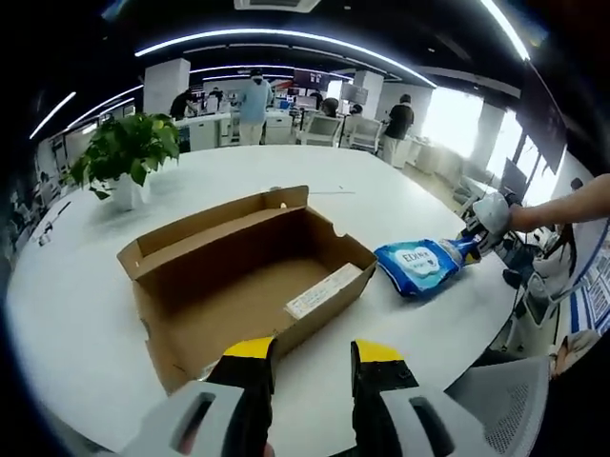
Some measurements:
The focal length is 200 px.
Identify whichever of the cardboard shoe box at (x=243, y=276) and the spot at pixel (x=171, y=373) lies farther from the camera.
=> the cardboard shoe box at (x=243, y=276)
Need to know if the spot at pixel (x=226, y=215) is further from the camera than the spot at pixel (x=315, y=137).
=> no
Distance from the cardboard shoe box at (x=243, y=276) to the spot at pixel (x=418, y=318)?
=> 305 mm
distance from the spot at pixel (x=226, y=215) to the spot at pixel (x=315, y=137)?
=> 2244 mm
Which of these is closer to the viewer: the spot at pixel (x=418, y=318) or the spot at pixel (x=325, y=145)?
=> the spot at pixel (x=418, y=318)
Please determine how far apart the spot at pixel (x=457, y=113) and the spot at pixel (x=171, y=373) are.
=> 5091 mm
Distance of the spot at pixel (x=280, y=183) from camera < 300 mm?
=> no
